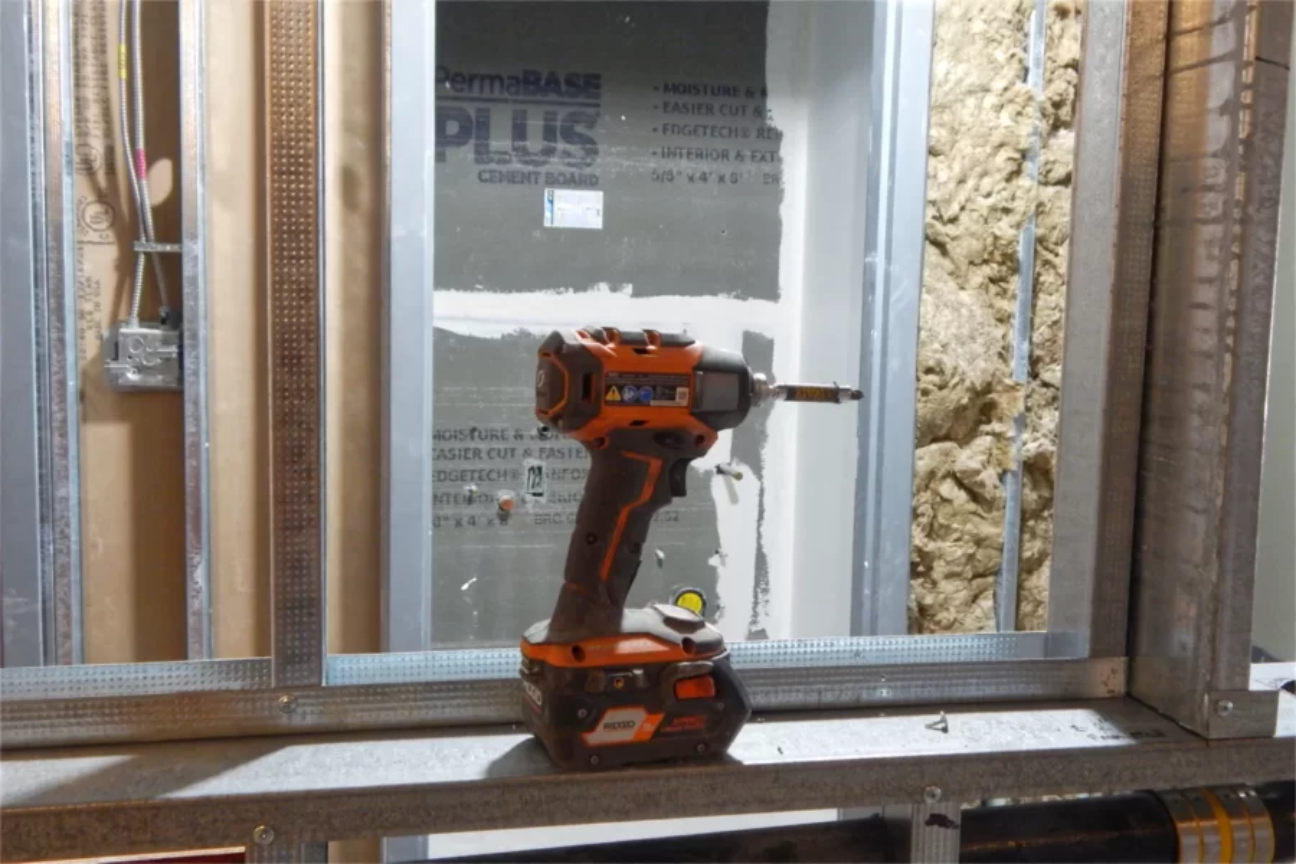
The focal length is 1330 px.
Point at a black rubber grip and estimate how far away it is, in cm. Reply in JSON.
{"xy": [618, 524], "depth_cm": 70.2}
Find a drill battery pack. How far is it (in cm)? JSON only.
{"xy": [634, 690], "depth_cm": 69.4}
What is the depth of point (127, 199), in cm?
88.3
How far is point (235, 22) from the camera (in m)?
0.881
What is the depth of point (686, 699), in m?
0.705
